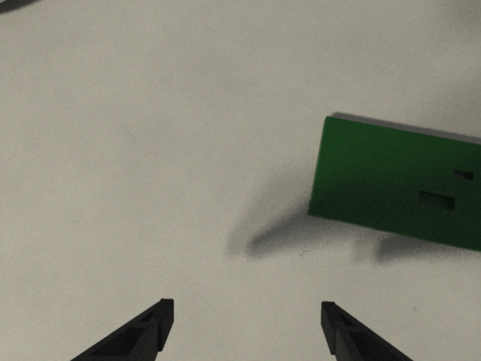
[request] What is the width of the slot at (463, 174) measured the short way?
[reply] 0.4 centimetres
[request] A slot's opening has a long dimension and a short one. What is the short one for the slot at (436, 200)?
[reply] 0.7 centimetres
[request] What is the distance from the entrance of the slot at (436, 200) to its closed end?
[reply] 0.6 centimetres
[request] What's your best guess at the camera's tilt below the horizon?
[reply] 79 deg
